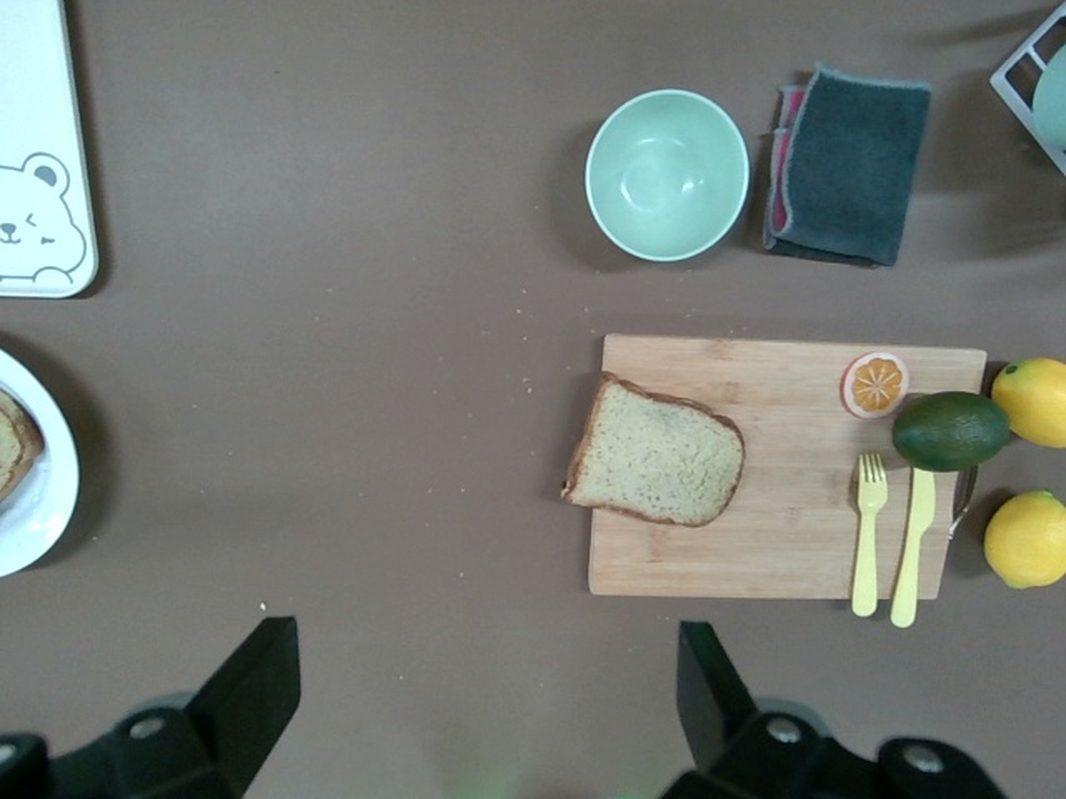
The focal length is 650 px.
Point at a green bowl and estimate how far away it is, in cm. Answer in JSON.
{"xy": [668, 157], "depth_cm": 49.9}
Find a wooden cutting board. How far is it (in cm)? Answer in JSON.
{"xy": [783, 540], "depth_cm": 58.2}
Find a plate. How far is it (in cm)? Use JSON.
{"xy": [35, 511], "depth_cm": 54.8}
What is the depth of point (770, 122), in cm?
51.2
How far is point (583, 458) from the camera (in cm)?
54.0
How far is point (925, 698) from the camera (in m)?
0.639
